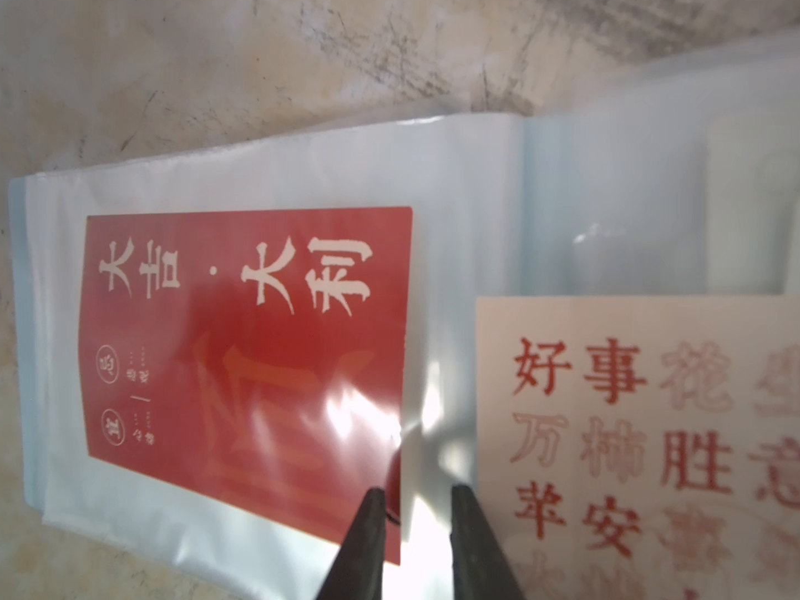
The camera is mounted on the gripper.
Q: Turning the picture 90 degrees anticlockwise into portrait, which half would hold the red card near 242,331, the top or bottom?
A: bottom
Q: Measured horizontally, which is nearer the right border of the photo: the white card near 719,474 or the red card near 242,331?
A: the white card
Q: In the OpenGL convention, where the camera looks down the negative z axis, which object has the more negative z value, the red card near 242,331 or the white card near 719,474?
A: the red card
